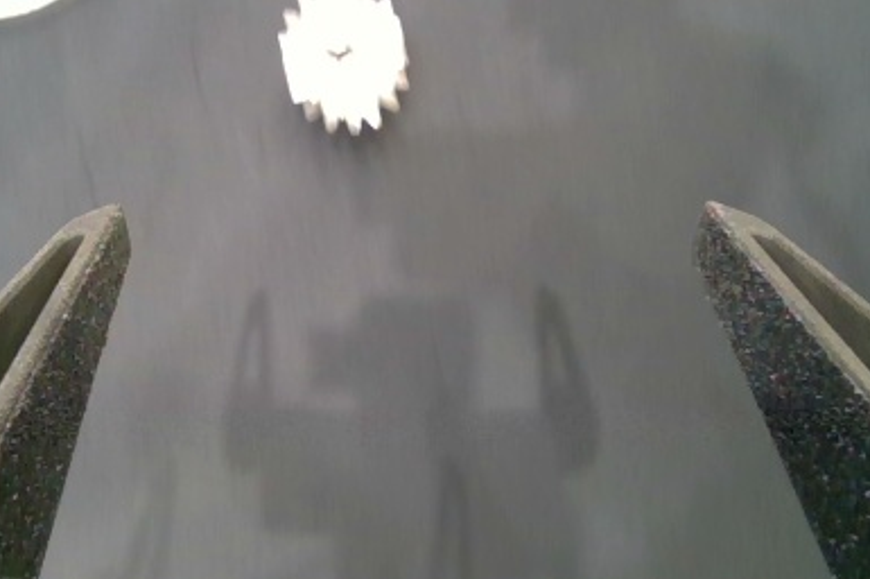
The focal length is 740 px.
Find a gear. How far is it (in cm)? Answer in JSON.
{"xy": [342, 37], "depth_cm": 26.3}
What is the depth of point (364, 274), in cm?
26.6
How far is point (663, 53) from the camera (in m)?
0.26
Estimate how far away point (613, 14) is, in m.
0.26
